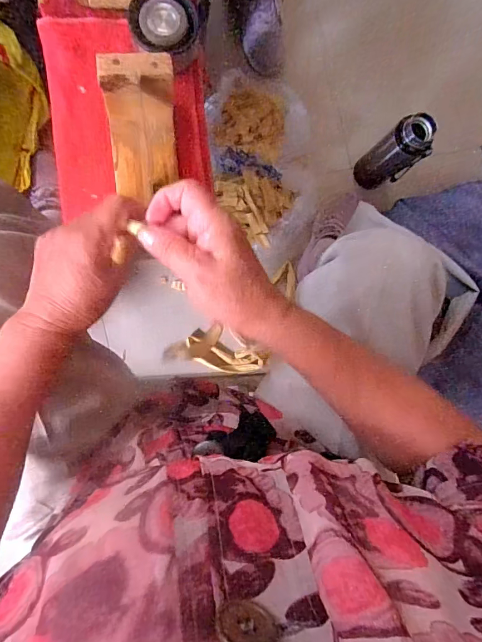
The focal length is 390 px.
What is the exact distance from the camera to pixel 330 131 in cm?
93.7

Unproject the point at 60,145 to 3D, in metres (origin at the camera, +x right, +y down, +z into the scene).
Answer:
(-0.175, -0.170, 0.379)

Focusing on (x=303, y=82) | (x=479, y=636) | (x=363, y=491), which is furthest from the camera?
(x=303, y=82)

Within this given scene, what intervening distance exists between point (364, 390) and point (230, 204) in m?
0.59

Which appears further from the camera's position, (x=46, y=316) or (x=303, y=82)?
(x=303, y=82)

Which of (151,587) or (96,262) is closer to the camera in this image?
(151,587)

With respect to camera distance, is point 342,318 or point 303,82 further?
point 303,82

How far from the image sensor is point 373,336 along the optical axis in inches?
15.65

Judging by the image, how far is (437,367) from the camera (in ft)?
2.46

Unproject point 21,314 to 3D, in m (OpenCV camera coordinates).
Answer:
(-0.175, -0.005, 0.312)

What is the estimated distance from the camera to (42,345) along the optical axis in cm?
30.3

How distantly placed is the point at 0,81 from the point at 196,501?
0.80m

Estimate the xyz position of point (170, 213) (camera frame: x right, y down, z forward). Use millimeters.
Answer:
(-52, -79, 289)

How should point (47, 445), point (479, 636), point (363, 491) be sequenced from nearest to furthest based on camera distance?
point (479, 636) < point (363, 491) < point (47, 445)

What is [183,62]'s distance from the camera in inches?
14.76

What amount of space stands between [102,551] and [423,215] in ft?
2.60

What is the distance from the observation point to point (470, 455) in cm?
28.3

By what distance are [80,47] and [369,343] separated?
1.307 ft

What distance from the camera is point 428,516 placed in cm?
25.8

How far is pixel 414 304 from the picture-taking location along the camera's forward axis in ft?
1.28

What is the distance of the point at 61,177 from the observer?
0.38 m

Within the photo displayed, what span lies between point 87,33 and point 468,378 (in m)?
0.78

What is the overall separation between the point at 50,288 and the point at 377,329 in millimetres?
302
